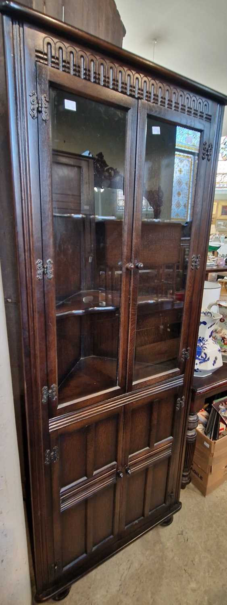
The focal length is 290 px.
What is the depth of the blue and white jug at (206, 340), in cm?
153.4
